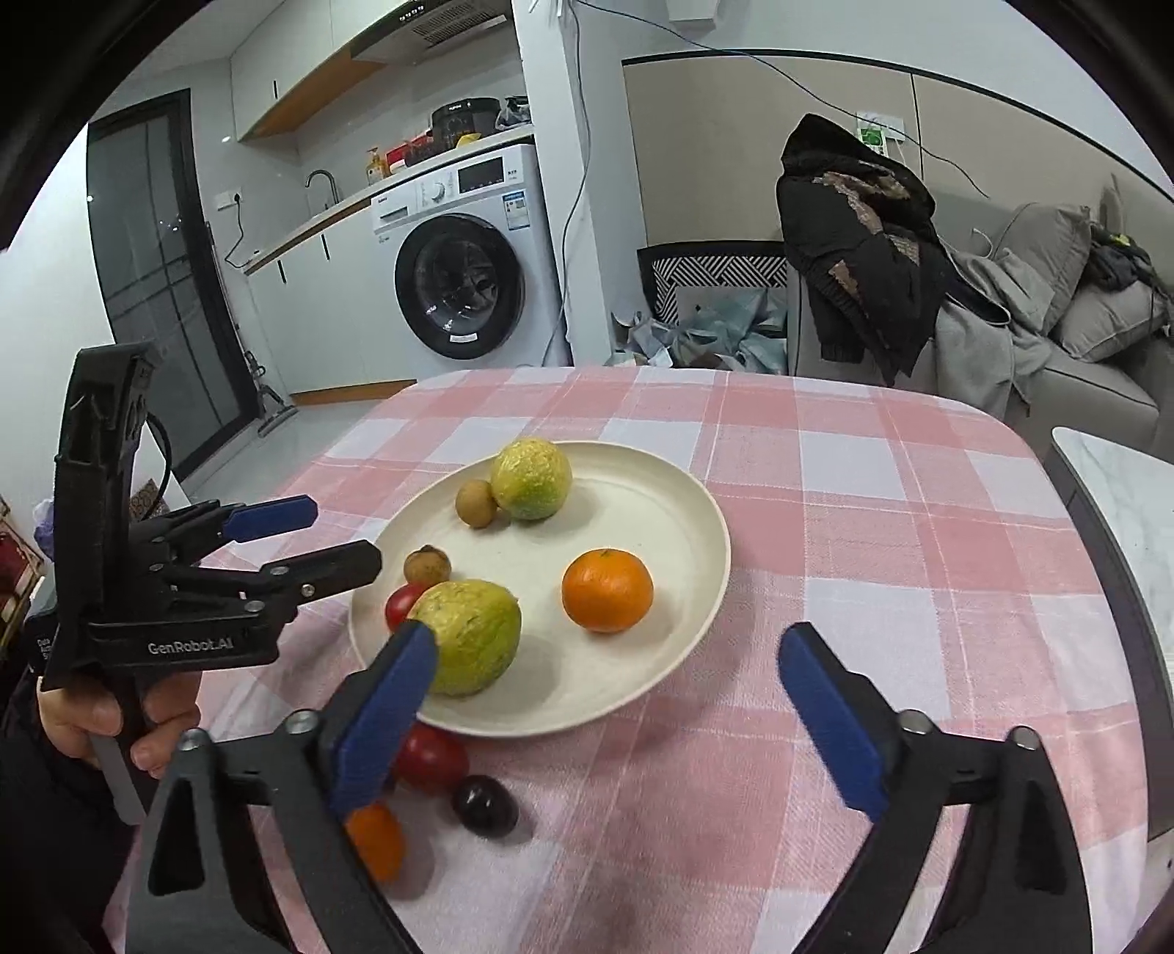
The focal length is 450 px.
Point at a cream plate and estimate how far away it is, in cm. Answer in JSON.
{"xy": [633, 501], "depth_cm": 22.6}
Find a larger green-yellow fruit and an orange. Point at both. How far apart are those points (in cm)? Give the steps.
Larger green-yellow fruit: at (475, 617), depth: about 13.9 cm
Orange: at (605, 584), depth: about 15.6 cm
Offset in the image plane: about 4.3 cm
Depth offset = 15.6 - 13.9 = 1.7 cm
Straight-line distance = sqrt(offset in the image plane^2 + depth offset^2) = sqrt(4.3^2 + 1.7^2) = 4.6 cm
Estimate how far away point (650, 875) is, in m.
0.098
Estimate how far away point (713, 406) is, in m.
0.309
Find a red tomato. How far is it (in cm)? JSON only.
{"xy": [434, 759], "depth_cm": 11.5}
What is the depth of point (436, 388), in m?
0.426
